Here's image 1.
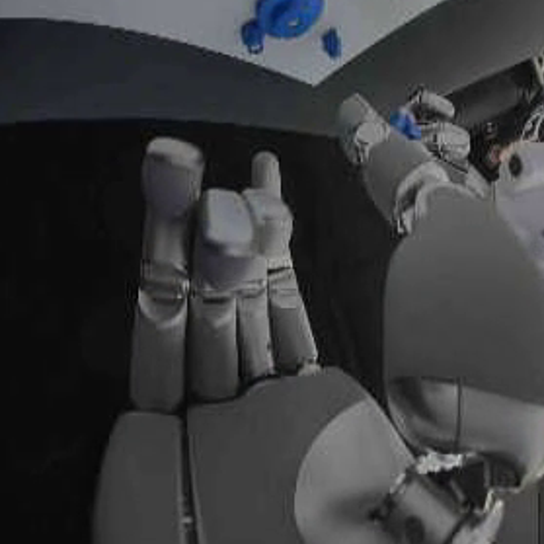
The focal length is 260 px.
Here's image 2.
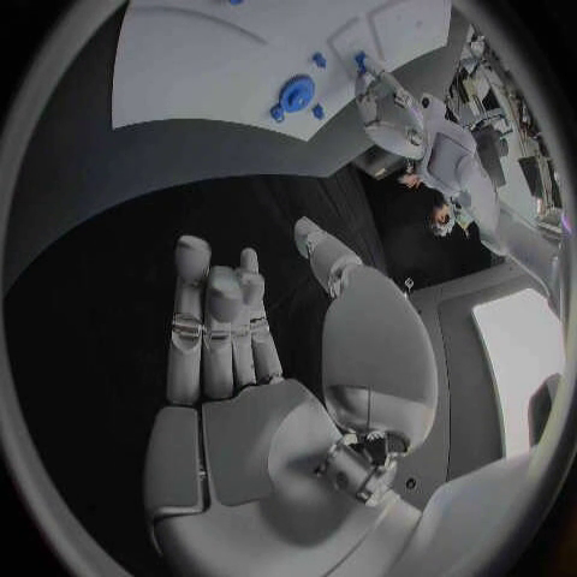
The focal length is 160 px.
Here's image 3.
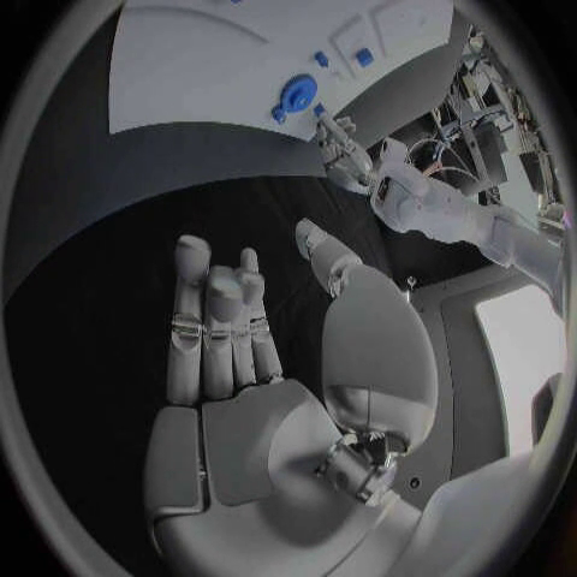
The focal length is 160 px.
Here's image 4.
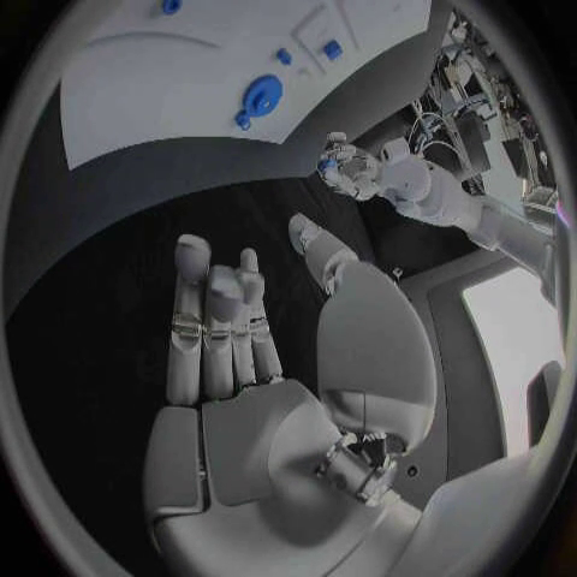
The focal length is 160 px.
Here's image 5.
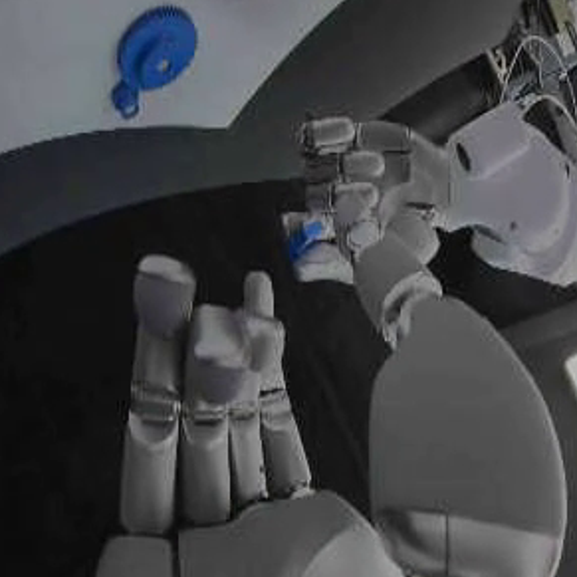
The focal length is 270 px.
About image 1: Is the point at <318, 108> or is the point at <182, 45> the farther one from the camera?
Between the point at <182, 45> and the point at <318, 108>, the one that lies farther from the camera is the point at <318, 108>.
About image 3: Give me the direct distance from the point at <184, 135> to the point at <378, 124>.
The distance separating the point at <184, 135> and the point at <378, 124> is roughly 58.1 centimeters.
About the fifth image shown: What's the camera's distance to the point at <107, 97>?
Measured from the camera, the point at <107, 97> is 17.6 centimeters away.
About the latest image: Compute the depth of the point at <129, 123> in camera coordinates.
The image puts the point at <129, 123> at a depth of 22.0 centimeters.
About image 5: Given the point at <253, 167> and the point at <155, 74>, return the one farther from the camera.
Looking at the point at <253, 167> and the point at <155, 74>, the one further back is the point at <253, 167>.
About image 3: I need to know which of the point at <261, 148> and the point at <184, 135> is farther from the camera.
Of the point at <261, 148> and the point at <184, 135>, the more remote from the camera is the point at <261, 148>.
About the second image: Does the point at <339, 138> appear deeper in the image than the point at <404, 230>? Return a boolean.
false
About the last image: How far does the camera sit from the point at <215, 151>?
The point at <215, 151> sits 39.0 centimeters from the camera.
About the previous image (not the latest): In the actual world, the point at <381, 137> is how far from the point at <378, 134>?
Measured point to point, the point at <381, 137> and the point at <378, 134> are 3.9 centimeters apart.
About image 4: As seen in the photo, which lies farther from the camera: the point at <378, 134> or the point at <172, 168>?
Between the point at <378, 134> and the point at <172, 168>, the more distant from the lens is the point at <378, 134>.
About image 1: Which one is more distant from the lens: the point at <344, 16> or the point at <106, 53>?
Given the point at <344, 16> and the point at <106, 53>, the farther one from the lens is the point at <344, 16>.
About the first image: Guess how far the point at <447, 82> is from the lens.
The distance from the camera to the point at <447, 82> is 45.7 centimeters.
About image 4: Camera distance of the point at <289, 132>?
The camera sees the point at <289, 132> at a depth of 30.5 centimeters.
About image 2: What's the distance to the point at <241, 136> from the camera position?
The camera is separated from the point at <241, 136> by 23.6 centimeters.
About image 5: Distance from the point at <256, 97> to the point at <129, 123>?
The distance from the point at <129, 123> to the point at <256, 97> is 16.8 centimeters.
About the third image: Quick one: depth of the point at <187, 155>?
The distance between the lens and the point at <187, 155> is 19.1 centimeters.
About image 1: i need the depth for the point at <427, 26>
The point at <427, 26> is at a depth of 24.5 centimeters.
